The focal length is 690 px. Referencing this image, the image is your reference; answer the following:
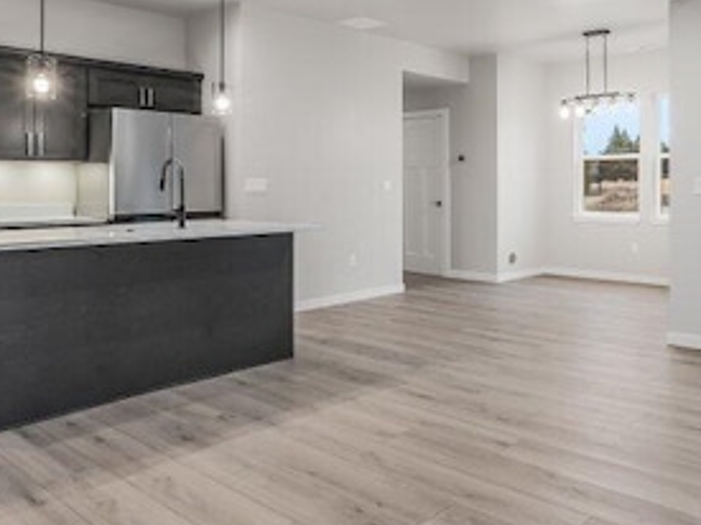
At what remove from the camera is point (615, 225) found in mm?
8370

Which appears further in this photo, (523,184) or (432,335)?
(523,184)

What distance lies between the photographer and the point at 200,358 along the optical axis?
4570mm

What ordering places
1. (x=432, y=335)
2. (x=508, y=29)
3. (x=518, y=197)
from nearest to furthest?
(x=432, y=335)
(x=508, y=29)
(x=518, y=197)

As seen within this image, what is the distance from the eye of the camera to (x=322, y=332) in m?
5.84

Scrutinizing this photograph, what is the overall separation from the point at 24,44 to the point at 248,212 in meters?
2.21

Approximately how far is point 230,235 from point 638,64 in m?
5.95

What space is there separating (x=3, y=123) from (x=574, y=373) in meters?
4.61

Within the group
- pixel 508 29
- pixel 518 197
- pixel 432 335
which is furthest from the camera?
pixel 518 197

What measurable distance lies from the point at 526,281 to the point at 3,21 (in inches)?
238

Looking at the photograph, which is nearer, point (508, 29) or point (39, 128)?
point (39, 128)

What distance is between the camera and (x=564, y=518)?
99.9 inches

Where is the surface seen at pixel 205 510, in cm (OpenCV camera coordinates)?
(-51, 91, 279)

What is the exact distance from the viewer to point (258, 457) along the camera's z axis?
10.8 ft

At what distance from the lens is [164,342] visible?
4391 mm

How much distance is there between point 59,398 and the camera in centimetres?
400

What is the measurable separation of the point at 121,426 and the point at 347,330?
95.0 inches

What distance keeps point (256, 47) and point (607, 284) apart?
499 centimetres

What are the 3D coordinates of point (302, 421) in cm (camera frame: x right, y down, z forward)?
(-21, 80, 373)

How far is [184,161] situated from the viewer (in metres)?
6.15

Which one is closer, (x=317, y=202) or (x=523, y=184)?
(x=317, y=202)

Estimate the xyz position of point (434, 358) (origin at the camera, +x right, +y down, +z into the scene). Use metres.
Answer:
(0.63, 0.65, 4.90)

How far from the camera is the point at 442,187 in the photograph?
357 inches
